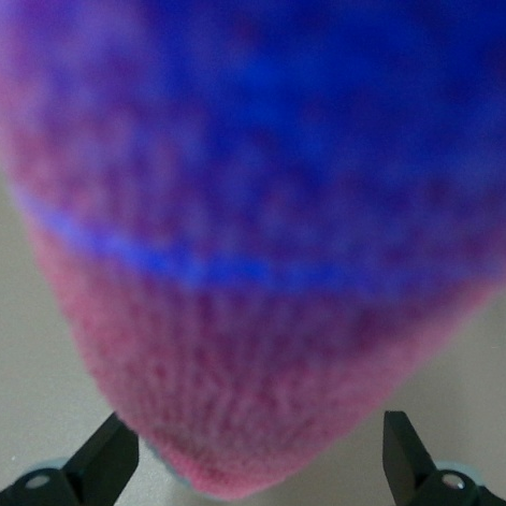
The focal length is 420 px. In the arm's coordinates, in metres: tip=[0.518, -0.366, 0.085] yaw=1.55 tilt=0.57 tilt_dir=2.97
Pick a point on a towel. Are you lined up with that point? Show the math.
Towel: at (272, 193)
Spot straight below the gripper: (258, 436)
Error right in the picture ≈ 0.002 m
Error up in the picture ≈ 0.101 m
Picture right, in the arm's axes = (cos(yaw), sin(yaw)) = (cos(1.55), sin(1.55)) = (0.021, 1.000)
Picture up, in the arm's axes = (-sin(yaw), cos(yaw)) = (-1.000, 0.021)
Move = error right × picture right + error up × picture up = 0.002 × (0.021, 1.000) + 0.101 × (-1.000, 0.021) = (-0.101, 0.004) m
Target = tip + move = (0.518, -0.366) + (-0.101, 0.004) = (0.417, -0.362) m
Length of the move = √((-0.101)² + 0.004²) = 0.101 m
Lined up (within 0.02 m)? 0.101 ≥ 0.02, so no
